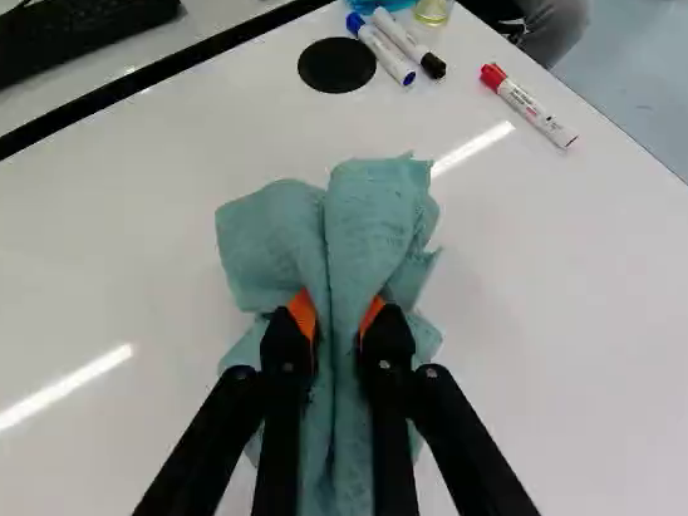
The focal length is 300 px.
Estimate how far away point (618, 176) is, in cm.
28.5
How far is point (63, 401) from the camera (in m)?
0.223
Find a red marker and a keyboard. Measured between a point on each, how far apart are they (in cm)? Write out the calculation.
Red marker: pixel (519, 99), depth ≈ 30.8 cm
Keyboard: pixel (50, 33), depth ≈ 33.3 cm
Difference across the image ≈ 52.6 cm
Depth difference = 33.3 - 30.8 = 2.5 cm
Distance = √(difference across the image² + depth difference²) = √(52.6² + 2.5²) = 52.7 cm
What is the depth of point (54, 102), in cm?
33.1
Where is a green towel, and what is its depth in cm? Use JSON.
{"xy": [348, 241], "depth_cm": 13.0}
